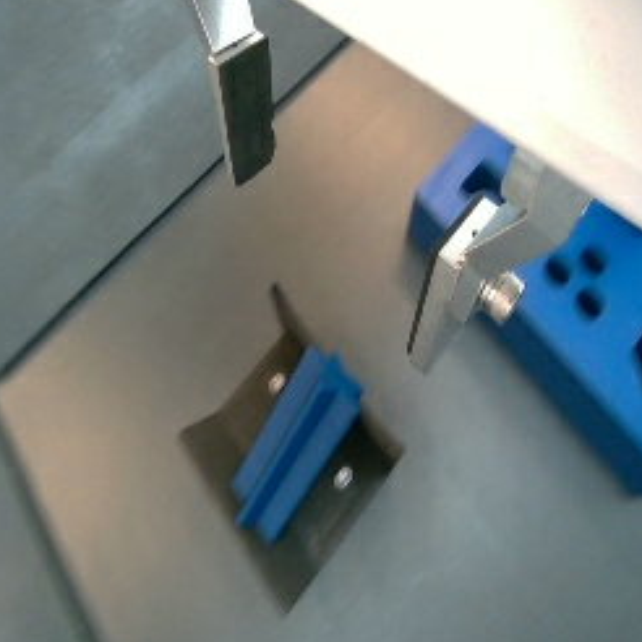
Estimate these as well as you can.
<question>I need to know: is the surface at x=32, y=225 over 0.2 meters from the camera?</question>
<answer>yep</answer>
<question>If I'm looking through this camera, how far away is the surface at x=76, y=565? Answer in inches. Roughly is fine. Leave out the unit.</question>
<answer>12</answer>
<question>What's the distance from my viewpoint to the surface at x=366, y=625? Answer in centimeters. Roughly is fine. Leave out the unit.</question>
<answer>29</answer>
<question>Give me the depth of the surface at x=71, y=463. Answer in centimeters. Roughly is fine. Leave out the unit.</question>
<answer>33</answer>
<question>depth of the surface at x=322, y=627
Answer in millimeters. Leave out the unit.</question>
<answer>287</answer>
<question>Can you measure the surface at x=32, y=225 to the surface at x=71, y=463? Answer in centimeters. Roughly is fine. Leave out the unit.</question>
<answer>16</answer>
